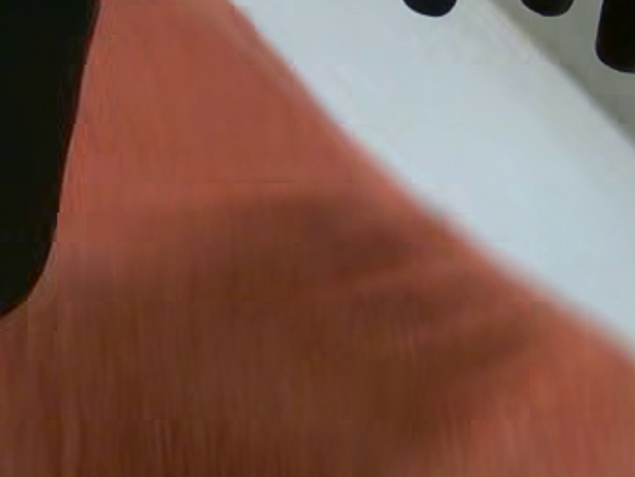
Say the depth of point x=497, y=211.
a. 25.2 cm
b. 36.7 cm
b. 36.7 cm
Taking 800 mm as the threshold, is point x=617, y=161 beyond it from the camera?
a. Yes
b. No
b. No
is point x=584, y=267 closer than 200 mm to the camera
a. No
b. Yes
a. No
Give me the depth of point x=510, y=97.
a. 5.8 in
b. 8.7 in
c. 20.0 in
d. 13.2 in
c. 20.0 in
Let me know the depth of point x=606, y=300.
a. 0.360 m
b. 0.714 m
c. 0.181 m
a. 0.360 m
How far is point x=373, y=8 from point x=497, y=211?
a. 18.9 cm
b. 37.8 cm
a. 18.9 cm
